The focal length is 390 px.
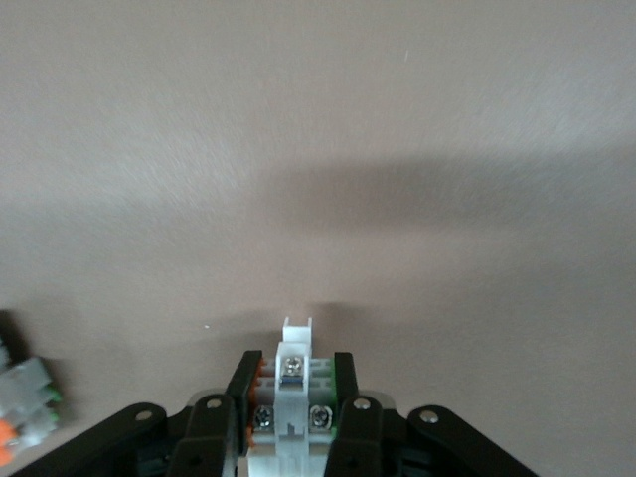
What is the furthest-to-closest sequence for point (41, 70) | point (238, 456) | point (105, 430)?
point (41, 70)
point (238, 456)
point (105, 430)

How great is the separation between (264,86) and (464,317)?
13.5 centimetres

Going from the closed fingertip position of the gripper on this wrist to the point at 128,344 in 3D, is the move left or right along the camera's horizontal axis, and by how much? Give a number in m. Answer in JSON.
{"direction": "left", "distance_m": 0.080}

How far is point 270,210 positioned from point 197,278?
4.6 centimetres

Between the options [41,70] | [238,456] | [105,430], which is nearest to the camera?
[105,430]

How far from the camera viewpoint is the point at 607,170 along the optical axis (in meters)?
0.17

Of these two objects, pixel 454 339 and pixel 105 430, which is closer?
pixel 105 430

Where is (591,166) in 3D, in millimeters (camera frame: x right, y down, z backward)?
(118, -33, -166)

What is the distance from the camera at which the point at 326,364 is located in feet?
0.47

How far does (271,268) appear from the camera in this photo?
0.570 ft

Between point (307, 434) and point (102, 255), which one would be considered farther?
point (102, 255)

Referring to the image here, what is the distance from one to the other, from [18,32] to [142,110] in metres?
0.06

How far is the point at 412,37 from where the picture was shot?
0.517 ft

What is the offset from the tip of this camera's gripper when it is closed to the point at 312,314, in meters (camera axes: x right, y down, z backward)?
(0.006, -0.029, -0.013)

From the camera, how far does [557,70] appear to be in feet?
0.52

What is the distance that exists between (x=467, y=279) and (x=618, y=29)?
11.9 centimetres

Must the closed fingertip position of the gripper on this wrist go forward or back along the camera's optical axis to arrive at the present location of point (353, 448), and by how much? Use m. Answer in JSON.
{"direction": "back", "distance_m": 0.074}

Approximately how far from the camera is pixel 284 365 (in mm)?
133

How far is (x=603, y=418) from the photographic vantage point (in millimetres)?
185

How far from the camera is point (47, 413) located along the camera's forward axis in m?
0.17

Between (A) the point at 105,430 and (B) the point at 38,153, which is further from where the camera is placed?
(B) the point at 38,153

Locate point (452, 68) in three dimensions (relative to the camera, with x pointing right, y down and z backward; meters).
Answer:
(0.055, -0.073, -0.160)

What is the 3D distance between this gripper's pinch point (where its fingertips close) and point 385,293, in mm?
57

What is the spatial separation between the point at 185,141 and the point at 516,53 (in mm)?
144

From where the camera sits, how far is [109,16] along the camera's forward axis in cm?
15.7

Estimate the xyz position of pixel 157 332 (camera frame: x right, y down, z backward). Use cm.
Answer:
(-7.6, 4.2, -17.9)

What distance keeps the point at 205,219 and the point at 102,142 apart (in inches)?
2.14
